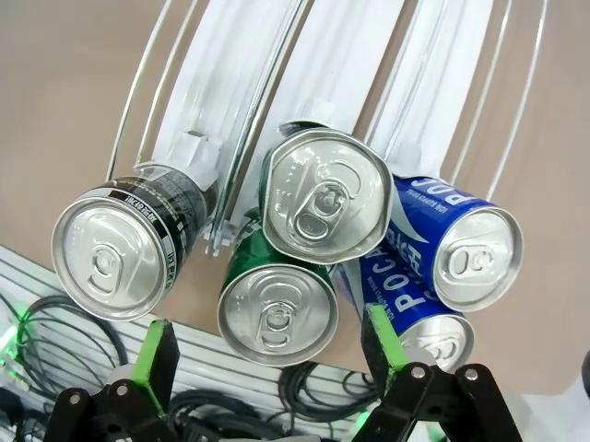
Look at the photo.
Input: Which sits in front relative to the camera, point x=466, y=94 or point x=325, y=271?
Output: Point x=325, y=271
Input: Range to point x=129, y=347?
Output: 46.2 centimeters
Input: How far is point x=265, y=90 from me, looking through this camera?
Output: 22.9 centimeters
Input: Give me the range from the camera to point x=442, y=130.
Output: 24.8 centimeters
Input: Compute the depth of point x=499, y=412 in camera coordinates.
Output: 7.1 centimeters
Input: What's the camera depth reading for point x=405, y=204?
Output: 17.5 centimeters
